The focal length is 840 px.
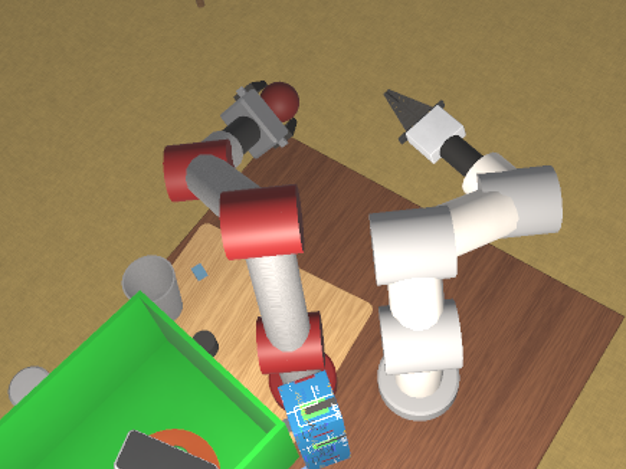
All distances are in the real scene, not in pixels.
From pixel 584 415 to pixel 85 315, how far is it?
4.577 ft

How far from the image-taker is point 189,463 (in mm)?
1225

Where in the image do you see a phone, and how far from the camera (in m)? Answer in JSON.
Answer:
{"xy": [166, 468], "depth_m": 1.206}

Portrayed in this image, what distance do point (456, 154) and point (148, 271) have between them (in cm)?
52.7

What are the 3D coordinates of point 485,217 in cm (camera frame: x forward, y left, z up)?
(110.2, -22.6, 2.2)

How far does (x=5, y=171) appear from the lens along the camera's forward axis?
2712 mm

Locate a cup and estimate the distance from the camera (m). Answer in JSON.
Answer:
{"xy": [154, 284], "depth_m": 1.394}

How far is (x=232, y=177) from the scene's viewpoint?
1.033 metres

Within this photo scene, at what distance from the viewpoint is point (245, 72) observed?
2.817 m

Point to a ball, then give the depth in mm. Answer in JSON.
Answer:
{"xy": [281, 99], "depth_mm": 1340}

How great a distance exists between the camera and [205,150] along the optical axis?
113.7 cm

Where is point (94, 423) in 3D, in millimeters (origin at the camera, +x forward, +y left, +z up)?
(1319, 342, -296)

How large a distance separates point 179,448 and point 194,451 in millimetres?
33

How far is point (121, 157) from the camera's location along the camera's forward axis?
106.11 inches

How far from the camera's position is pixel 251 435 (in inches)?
50.64

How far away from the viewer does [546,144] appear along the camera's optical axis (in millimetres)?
2563

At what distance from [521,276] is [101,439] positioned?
71.5cm
